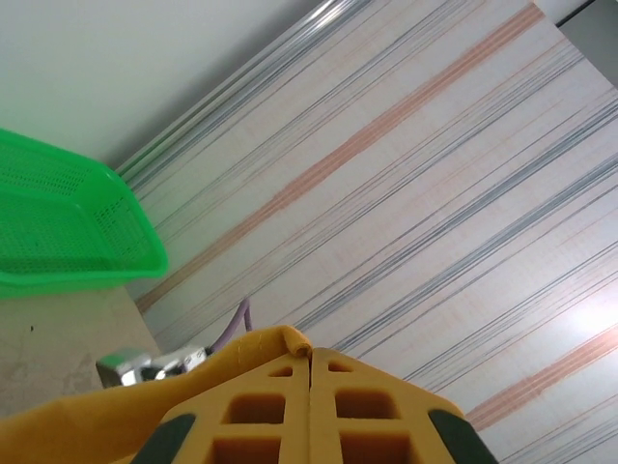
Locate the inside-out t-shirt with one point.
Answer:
(261, 346)

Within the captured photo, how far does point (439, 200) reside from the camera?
2.253 feet

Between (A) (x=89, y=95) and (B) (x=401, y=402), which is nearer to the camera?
(B) (x=401, y=402)

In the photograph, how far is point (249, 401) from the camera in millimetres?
72

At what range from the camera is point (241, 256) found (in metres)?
0.76

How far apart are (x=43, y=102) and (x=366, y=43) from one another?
1.947 ft

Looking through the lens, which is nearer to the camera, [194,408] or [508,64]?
[194,408]

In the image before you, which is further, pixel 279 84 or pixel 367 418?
pixel 279 84

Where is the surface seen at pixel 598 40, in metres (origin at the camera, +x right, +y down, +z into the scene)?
(1.190, -0.768, 1.515)

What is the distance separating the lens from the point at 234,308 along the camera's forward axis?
0.76 meters

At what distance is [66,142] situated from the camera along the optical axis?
2.408ft

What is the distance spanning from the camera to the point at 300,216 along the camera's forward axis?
74.2 cm

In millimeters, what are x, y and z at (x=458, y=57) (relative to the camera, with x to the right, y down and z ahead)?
(287, -322, 700)

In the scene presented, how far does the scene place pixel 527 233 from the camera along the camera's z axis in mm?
649

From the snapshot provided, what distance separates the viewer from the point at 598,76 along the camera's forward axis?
64.6 cm

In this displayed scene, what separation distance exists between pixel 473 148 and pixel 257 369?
2.301 feet

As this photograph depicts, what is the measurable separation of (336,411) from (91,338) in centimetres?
63.5

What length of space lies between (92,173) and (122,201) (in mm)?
75
